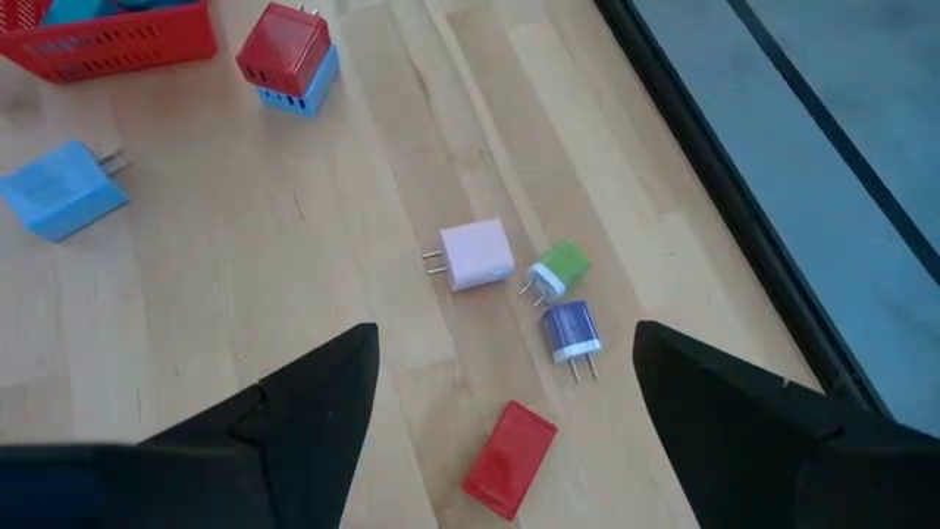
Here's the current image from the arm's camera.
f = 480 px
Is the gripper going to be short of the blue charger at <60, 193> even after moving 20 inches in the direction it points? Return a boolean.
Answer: False
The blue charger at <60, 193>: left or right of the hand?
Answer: From what I can see, left.
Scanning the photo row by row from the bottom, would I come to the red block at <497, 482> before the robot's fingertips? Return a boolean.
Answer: True.
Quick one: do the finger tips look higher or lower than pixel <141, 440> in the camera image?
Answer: In the camera image, the finger tips appear higher than pixel <141, 440>.
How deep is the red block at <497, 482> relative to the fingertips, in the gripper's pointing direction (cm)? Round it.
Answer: Approx. 13 centimeters.
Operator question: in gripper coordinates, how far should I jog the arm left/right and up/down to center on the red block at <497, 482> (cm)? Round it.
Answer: Move the gripper 1 centimeter to the right and 17 centimeters down.
